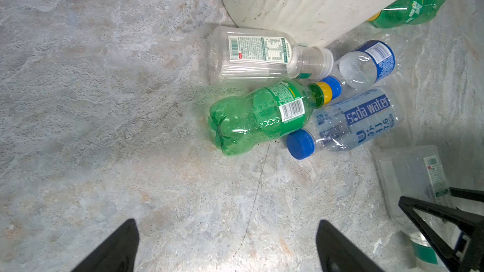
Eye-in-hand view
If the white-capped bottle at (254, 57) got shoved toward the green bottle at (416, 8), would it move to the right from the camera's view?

yes

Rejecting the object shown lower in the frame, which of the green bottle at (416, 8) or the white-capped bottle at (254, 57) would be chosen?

the green bottle

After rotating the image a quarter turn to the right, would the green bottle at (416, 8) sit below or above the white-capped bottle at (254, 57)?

below

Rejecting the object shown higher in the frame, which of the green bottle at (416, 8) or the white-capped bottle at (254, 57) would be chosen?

the white-capped bottle

